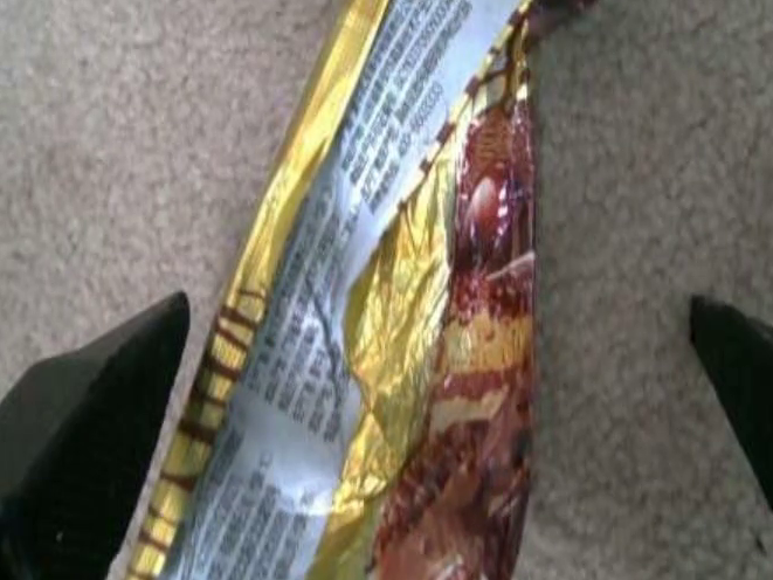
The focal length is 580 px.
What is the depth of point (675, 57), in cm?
12.4
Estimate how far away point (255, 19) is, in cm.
14.3
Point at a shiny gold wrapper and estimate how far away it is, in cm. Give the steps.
Position in the image: (375, 351)
Endpoints: (238, 266), (533, 365)
Span in the image = √((533 - 238)² + (365 - 266)²) = 311 px
Actual span ≈ 6.2 cm
Distance from the camera = focal length · actual span / span in the image = 580 · 6.2 / 311 = 11.6 cm
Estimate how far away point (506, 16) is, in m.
0.107
